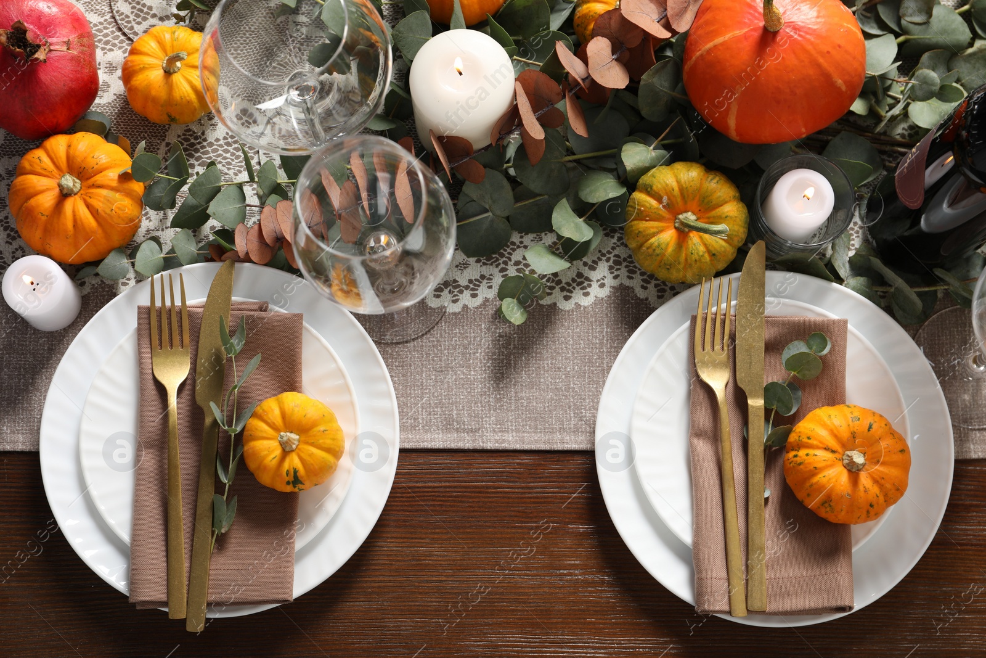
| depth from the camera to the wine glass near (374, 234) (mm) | 481 |
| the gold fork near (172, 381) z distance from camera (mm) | 541 |
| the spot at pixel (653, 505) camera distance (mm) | 537 |
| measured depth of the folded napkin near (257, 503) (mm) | 540 |
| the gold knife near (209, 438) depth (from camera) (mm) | 538 |
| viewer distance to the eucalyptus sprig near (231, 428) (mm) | 533 |
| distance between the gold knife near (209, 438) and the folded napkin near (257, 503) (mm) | 51 |
